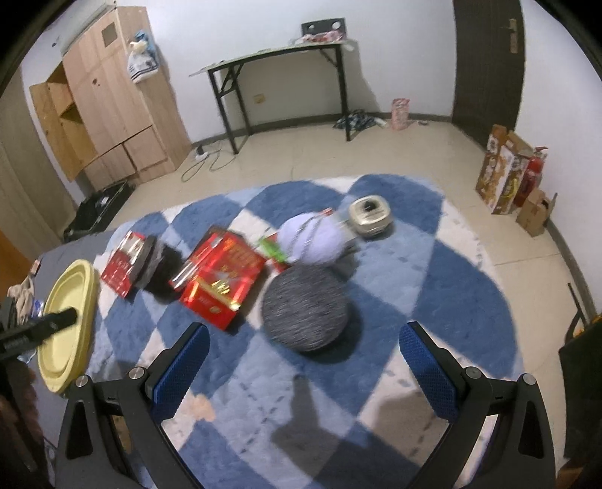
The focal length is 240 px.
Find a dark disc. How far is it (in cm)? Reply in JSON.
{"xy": [305, 310], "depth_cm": 19.9}
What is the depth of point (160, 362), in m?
0.08
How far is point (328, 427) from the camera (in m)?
0.18
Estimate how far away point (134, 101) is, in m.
1.14
